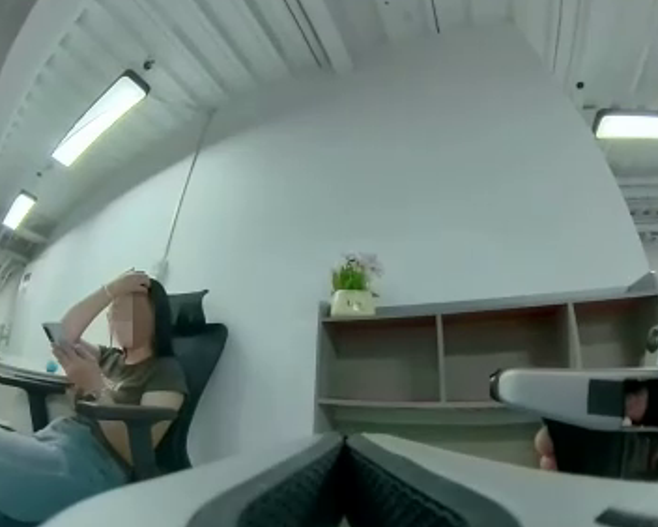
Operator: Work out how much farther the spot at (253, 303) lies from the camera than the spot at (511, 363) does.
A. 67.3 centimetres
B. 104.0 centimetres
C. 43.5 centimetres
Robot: C
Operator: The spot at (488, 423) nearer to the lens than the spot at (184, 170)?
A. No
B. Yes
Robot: B
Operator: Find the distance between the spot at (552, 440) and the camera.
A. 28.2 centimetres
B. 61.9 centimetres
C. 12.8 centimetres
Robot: C
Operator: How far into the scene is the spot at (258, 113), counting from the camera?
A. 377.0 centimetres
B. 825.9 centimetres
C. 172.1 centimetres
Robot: C
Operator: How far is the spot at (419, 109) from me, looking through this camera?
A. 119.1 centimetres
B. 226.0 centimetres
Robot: A
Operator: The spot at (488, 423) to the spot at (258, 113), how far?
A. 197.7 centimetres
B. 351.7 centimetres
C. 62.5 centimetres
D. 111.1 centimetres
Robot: A
